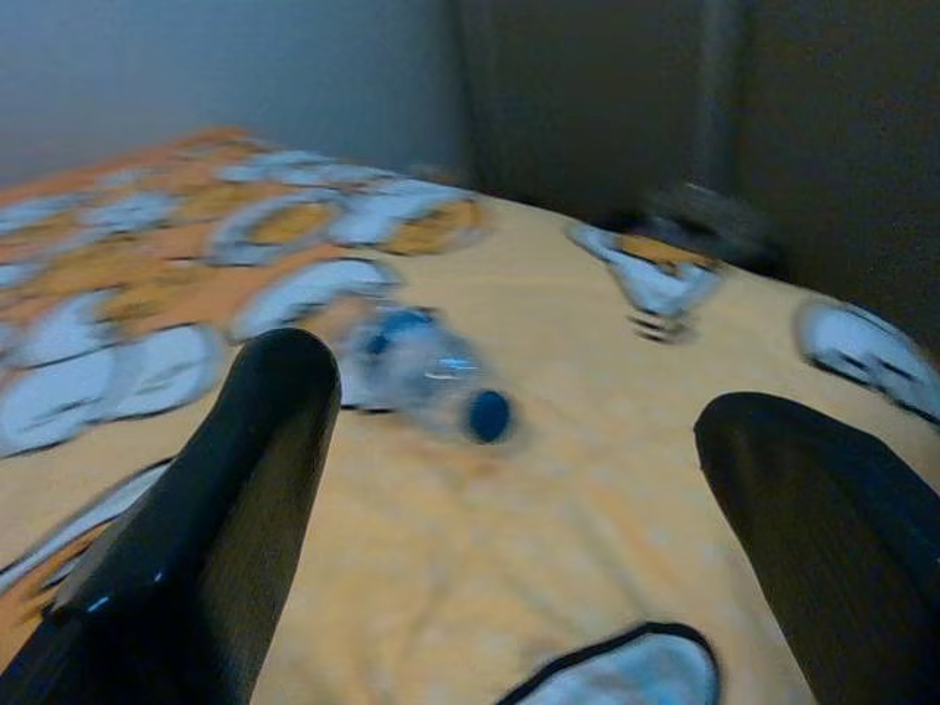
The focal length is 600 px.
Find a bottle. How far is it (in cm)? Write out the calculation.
Position in the image: (403, 363)
Endpoints: (416, 420), (445, 328)
Apparent size = √((445 − 416)² + (420 − 328)²) = 96 px
Real size ≈ 6.1 cm
Depth = focal length × real size ÷ apparent size = 600 × 6.1 ÷ 96 = 38.1 cm
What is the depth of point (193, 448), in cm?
7.1
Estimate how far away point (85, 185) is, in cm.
102.0
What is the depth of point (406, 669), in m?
0.264
